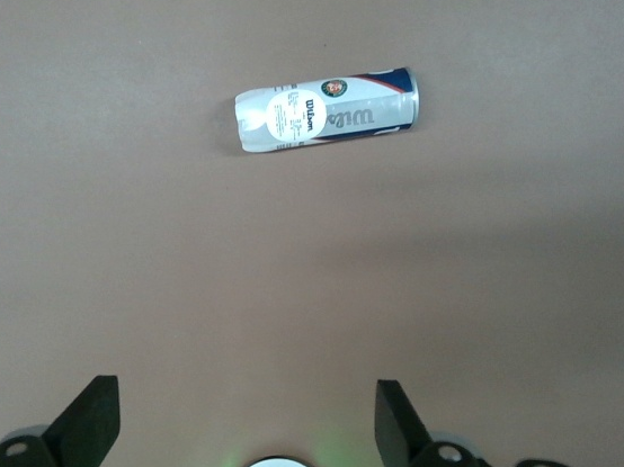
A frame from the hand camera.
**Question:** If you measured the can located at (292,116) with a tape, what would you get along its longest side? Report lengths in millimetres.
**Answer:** 211 mm.

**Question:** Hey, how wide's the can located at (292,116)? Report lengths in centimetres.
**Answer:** 7.1 cm.

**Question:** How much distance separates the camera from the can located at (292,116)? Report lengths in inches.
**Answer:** 19.8 in.

